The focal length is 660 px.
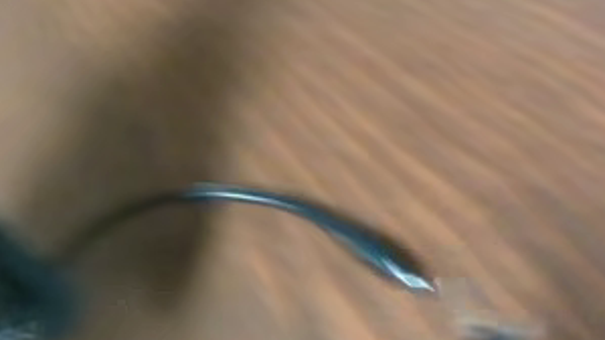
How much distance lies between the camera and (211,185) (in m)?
0.255

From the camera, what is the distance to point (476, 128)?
0.729 ft

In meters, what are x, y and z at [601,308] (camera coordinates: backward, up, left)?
(-0.181, -0.036, -0.077)

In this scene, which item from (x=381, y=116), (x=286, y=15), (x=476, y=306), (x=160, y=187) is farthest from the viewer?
(x=286, y=15)

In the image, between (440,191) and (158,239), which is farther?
(158,239)

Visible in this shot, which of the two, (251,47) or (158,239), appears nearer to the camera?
(158,239)

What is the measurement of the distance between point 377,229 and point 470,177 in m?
0.034

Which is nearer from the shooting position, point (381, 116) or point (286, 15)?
point (381, 116)

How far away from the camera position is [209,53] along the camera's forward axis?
29.4 centimetres

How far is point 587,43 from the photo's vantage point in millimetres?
222

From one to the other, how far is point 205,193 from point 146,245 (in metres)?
0.031

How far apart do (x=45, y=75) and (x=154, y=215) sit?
13.1 cm

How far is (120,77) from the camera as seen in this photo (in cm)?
31.1

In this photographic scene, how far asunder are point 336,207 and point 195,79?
101 mm

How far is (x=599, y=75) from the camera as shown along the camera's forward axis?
0.705 ft

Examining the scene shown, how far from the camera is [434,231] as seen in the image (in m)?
0.210

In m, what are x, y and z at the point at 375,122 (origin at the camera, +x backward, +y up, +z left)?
(-0.239, 0.017, -0.025)

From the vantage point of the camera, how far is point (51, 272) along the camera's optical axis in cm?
21.1

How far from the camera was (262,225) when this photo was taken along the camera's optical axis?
0.236 meters

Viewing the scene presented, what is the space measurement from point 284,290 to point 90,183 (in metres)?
0.113

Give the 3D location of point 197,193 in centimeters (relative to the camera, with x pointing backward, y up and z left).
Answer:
(-25.5, -0.9, 4.2)

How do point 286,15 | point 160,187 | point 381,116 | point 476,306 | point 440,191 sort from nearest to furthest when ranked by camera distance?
point 476,306 → point 440,191 → point 381,116 → point 160,187 → point 286,15

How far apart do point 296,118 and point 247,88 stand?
0.031 metres
